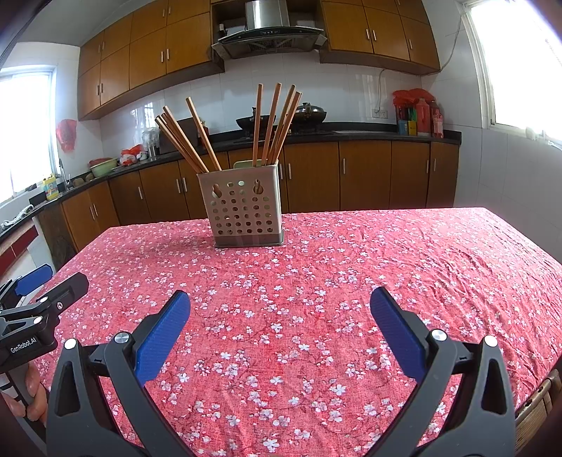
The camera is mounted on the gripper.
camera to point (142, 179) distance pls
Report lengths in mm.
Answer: 1454 mm
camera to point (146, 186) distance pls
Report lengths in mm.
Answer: 1480 mm
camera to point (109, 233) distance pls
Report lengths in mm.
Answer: 515 mm
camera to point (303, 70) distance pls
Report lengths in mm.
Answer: 1620 mm
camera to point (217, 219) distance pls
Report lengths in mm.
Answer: 379 mm
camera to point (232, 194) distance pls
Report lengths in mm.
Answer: 352 mm
